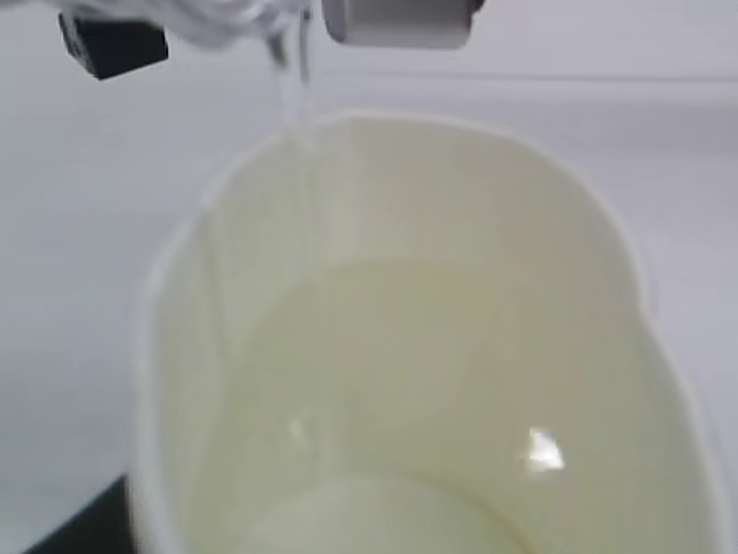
How much farther from the viewer is the spot at x=688, y=91 than the spot at x=15, y=356?
1. 21.8 cm 2. 12.0 cm 3. 39.8 cm 4. 72.4 cm
-> 2.
Which is farther from the spot the photo was taken from, the spot at x=60, y=327 or the spot at x=39, y=83?
1. the spot at x=60, y=327 2. the spot at x=39, y=83
-> 2.
How far apart, point to point, are the spot at x=39, y=83 and the spot at x=272, y=115?
1. 19.5 cm 2. 13.7 cm 3. 27.6 cm
-> 2.
I want to know how far the spot at x=86, y=81 is from the camera.
1. 74.0 cm 2. 25.6 cm 3. 43.5 cm 4. 125.8 cm
-> 3.
Estimate how far from the lens the spot at x=717, y=109 is.
1. 80.0 cm 2. 164.6 cm 3. 38.9 cm
-> 3.
Along the viewing direction, how far away is the spot at x=272, y=115?
1. 22.3 cm 2. 40.2 cm
-> 2.
